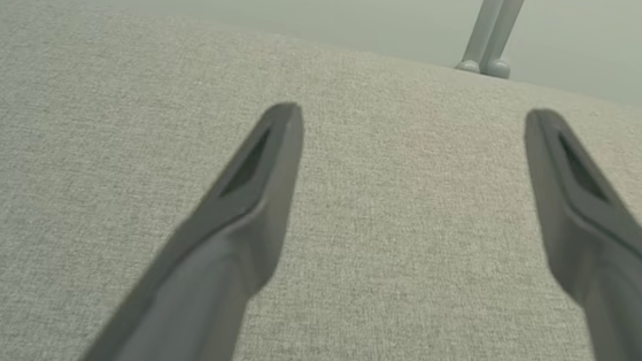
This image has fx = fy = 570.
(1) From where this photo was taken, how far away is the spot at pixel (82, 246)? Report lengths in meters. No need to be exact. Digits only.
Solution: 0.26
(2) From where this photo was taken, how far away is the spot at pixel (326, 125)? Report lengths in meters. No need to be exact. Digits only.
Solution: 0.35
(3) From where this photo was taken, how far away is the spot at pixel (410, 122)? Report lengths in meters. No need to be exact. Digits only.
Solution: 0.37
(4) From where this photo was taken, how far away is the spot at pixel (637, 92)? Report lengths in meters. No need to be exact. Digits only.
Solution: 0.84
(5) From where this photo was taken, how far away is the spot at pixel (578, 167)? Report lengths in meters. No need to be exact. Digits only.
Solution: 0.08
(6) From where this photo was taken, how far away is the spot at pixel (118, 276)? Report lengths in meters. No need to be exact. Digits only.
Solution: 0.25
